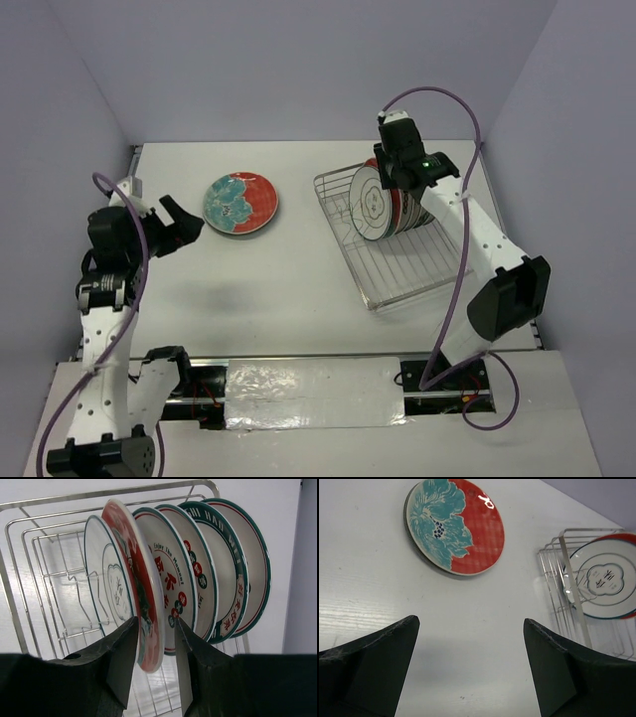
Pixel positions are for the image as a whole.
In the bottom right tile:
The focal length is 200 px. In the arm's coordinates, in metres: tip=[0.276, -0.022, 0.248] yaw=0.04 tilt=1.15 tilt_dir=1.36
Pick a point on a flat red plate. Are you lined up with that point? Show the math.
Flat red plate: pixel (455, 526)
Where the gripper would land if lowered straight down: (412, 632)
Offset right in the image ~ 0.065 m
Offset up in the image ~ 0.217 m
Image right, in the arm's axes = (cos(yaw), sin(yaw)) = (cos(0.04), sin(0.04)) = (0.999, 0.040)
Image up, in the arm's axes = (-sin(yaw), cos(yaw)) = (-0.040, 0.999)
Move = offset right * image right + offset up * image up = 0.065 * (0.999, 0.040) + 0.217 * (-0.040, 0.999) = (0.056, 0.219) m
Target = tip + move = (0.276, -0.022) + (0.056, 0.219) = (0.332, 0.197) m
Length of the move = sqrt(0.056**2 + 0.219**2) = 0.226 m
Lined up (within 0.02 m)? 0.226 >= 0.02, so no
